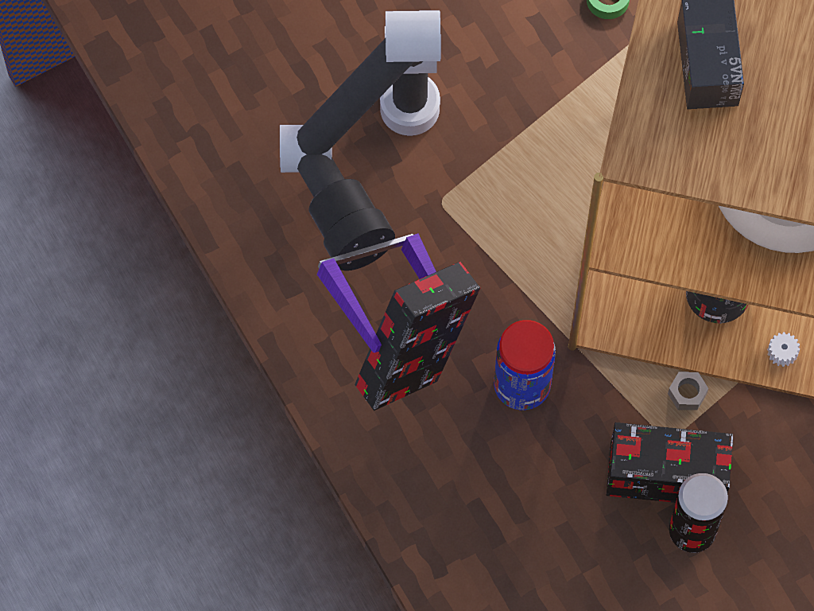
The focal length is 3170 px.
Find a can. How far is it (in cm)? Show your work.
Pixel: (698, 512)
Endpoints: (675, 506), (721, 519)
Span in the image = √((721 − 675)² + (519 − 506)²) = 48 px
Physical span ≈ 5.1 cm
Distance = focal length × physical span / span in the image = 3170 × 5.1 / 48 = 336.8 cm
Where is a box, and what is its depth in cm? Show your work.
Pixel: (664, 460)
Endpoints: (609, 458), (730, 470)
Span in the image = √((730 − 609)² + (470 − 458)²) = 122 px
Physical span ≈ 13.4 cm
Distance = focal length × physical span / span in the image = 3170 × 13.4 / 122 = 348.2 cm
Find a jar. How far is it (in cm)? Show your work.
Pixel: (524, 365)
Endpoints: (495, 362), (552, 367)
Span in the image = √((552 − 495)² + (367 − 362)²) = 57 px
Physical span ≈ 6.3 cm
Distance = focal length × physical span / span in the image = 3170 × 6.3 / 57 = 350.4 cm
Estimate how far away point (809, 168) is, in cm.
315.7
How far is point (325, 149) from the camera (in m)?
3.54
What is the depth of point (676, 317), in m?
3.62
